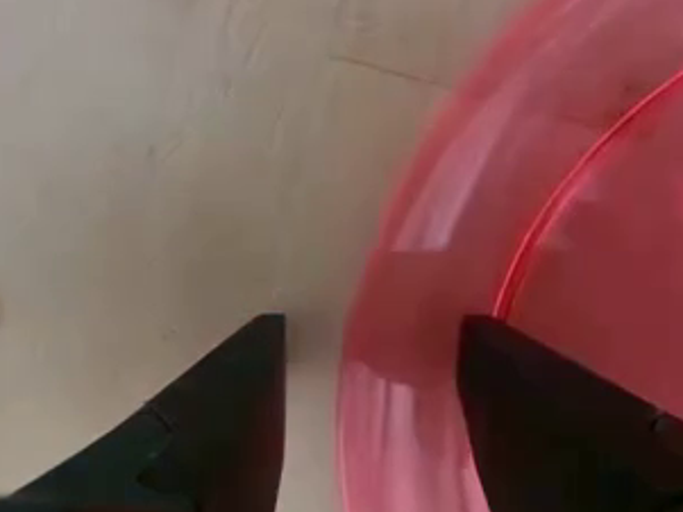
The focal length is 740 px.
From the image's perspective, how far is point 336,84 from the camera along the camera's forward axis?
3.74 inches

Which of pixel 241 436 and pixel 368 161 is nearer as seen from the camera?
pixel 241 436

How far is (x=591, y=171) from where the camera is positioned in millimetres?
96

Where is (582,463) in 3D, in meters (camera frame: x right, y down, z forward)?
(0.023, 0.020, 0.073)

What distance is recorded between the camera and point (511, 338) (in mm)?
97

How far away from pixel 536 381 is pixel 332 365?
0.031 m

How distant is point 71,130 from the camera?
0.315 ft

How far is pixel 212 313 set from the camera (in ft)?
0.337

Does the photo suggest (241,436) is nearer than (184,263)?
Yes

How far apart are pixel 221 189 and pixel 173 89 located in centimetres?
1.4

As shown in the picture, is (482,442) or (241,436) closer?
(241,436)

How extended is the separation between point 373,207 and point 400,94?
1.5 centimetres

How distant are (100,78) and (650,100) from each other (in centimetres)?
7.0

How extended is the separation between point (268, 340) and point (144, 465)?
33 mm

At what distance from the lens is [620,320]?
10.0 cm

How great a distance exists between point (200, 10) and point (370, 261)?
4.0cm

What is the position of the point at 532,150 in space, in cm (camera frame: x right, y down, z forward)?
(2.5, -1.4, 9.7)

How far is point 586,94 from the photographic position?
9.4 centimetres

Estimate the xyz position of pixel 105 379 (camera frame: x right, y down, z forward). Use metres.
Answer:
(-0.034, 0.018, 0.105)

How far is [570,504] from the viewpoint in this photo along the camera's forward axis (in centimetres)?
7.6

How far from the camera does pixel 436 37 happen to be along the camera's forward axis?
0.308ft
